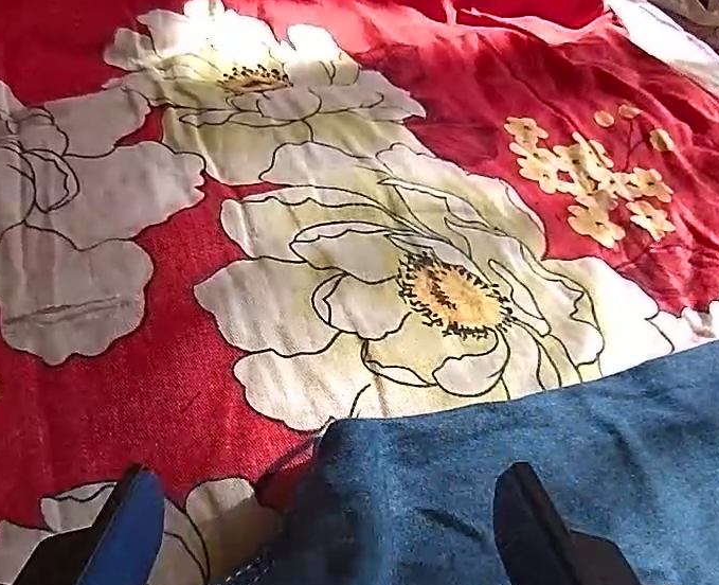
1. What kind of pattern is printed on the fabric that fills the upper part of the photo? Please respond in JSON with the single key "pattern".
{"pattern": "floral"}
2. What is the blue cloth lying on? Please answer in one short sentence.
The blue cloth is lying on the red sheet.
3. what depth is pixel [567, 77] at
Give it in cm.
37.5 centimetres
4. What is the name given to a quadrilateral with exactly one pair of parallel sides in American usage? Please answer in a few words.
A trapezoid
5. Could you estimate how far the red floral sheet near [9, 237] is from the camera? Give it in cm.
20.5 centimetres
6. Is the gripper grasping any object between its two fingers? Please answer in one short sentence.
No, the gripper's fingers are open, with nothing grasped between them.
